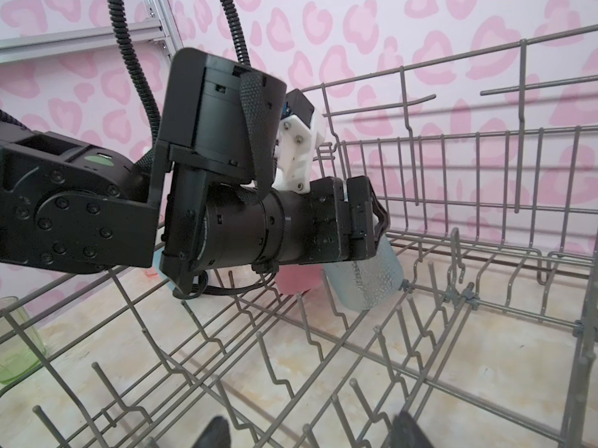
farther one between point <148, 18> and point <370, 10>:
point <148, 18>
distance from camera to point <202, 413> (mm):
338
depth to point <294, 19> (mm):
572
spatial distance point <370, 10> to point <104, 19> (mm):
530
